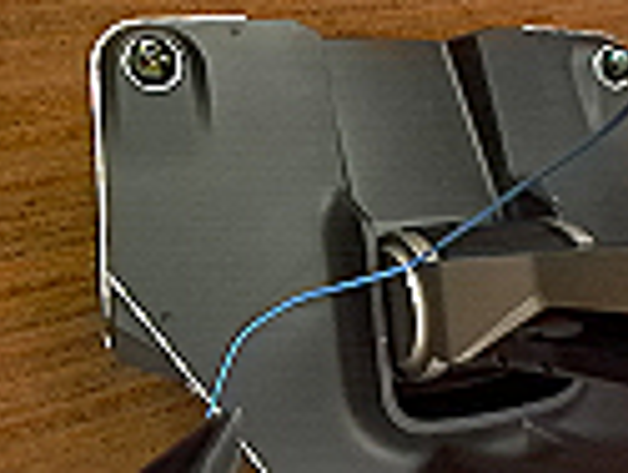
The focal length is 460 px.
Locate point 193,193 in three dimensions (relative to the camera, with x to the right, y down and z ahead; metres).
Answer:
(-0.110, -0.039, 0.414)

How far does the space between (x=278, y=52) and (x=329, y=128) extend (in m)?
0.093

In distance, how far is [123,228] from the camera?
1.294 feet

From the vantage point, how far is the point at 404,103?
1.731ft

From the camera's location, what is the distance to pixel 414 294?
348mm

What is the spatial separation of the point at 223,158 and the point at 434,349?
0.823ft

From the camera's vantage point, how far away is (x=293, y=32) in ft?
1.545

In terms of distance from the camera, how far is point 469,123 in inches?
21.50

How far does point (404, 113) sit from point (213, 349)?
0.334 meters

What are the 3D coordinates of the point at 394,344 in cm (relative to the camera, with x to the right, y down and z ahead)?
(6.3, 8.6, 36.3)

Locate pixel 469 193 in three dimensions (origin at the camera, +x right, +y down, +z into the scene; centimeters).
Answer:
(17.7, -4.9, 52.3)

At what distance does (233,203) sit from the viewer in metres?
0.420

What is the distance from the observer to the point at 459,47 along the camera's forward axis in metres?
0.557

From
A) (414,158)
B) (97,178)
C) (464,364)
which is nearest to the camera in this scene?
(464,364)

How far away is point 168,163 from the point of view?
0.414m

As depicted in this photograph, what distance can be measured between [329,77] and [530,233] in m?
0.247

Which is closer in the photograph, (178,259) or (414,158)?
(178,259)

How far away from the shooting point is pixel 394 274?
1.180 ft

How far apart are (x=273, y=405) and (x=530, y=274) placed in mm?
230

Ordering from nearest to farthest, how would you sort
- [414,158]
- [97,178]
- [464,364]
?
[464,364] < [97,178] < [414,158]

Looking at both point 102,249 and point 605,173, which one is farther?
point 605,173

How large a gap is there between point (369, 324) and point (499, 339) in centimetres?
12.1

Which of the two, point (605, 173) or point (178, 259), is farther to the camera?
point (605, 173)
